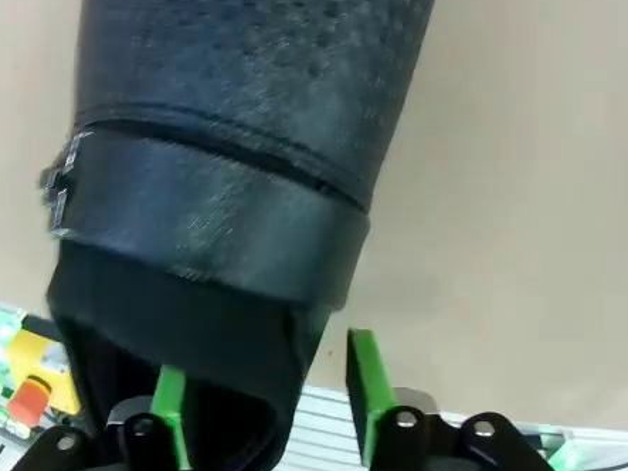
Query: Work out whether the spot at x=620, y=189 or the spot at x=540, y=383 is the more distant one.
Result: The spot at x=540, y=383
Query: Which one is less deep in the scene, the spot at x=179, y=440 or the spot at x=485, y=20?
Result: The spot at x=179, y=440
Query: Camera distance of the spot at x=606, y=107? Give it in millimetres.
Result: 151 mm
